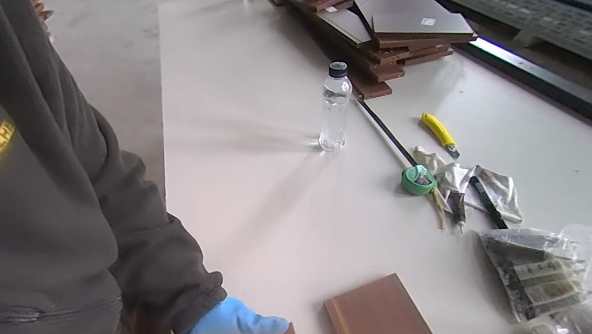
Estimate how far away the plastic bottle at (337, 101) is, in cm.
66.3
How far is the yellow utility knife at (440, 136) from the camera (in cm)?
74.3
